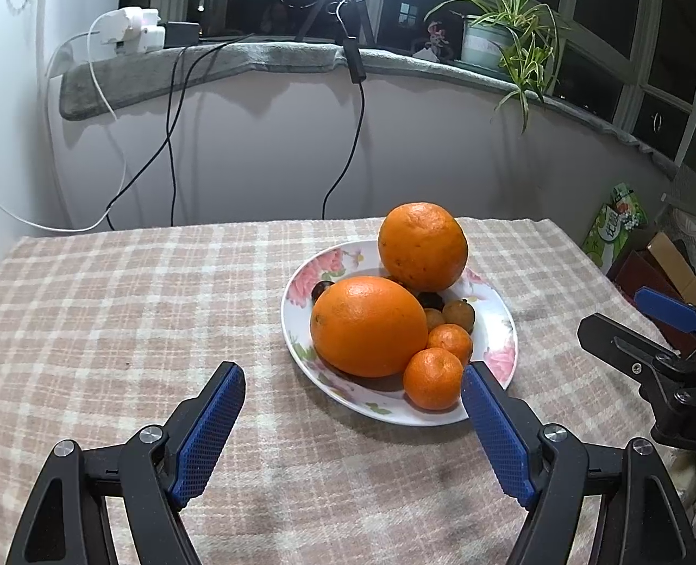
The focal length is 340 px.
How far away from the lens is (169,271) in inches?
11.11

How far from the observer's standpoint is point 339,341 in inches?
7.32

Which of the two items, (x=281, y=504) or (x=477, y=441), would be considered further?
(x=477, y=441)

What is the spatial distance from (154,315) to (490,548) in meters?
0.295

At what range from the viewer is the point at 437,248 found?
0.231m

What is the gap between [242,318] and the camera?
25.7cm

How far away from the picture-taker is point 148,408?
0.184 meters

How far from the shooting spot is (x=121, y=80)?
320mm

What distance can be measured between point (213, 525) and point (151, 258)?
0.828 feet

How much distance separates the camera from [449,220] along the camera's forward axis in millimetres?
238

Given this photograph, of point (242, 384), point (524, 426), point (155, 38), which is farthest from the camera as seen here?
point (155, 38)

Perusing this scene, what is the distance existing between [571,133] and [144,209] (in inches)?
32.36

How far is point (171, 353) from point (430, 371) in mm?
182

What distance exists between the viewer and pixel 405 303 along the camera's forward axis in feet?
0.649

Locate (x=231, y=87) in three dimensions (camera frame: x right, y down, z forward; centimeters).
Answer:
(-16.2, -26.8, 38.4)

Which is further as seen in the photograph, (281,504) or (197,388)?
(197,388)

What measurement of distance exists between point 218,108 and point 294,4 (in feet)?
2.837

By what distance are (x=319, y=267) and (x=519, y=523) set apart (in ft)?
0.797

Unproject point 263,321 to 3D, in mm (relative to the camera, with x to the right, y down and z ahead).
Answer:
(-67, 31, 258)

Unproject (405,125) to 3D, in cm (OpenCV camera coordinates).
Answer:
(9.0, -24.6, 47.8)

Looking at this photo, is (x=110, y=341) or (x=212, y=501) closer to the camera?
(x=212, y=501)

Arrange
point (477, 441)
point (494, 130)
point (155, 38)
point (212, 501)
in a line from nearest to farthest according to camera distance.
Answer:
point (212, 501)
point (477, 441)
point (155, 38)
point (494, 130)

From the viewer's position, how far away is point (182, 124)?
40.1 cm
